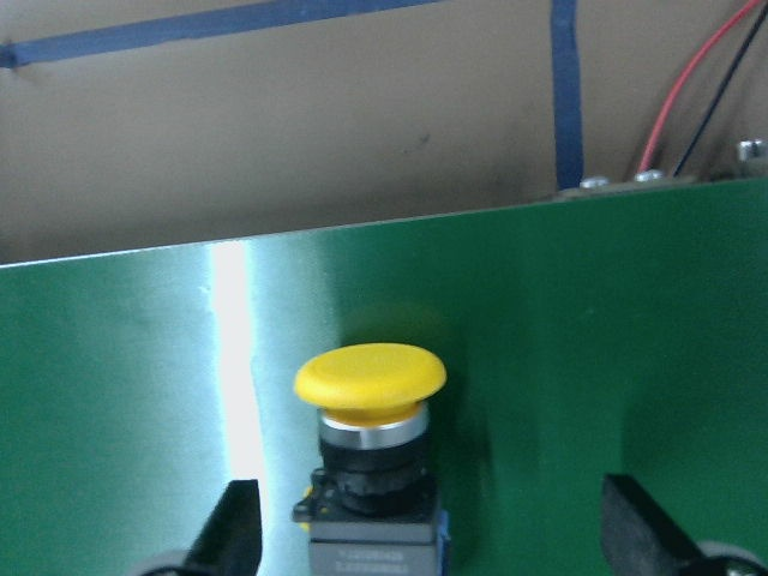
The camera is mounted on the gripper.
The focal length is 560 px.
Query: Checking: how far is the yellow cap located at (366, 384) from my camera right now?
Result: Close to 5.7 inches.
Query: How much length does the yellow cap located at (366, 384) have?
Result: I'd put the yellow cap located at (366, 384) at 1.6 inches.
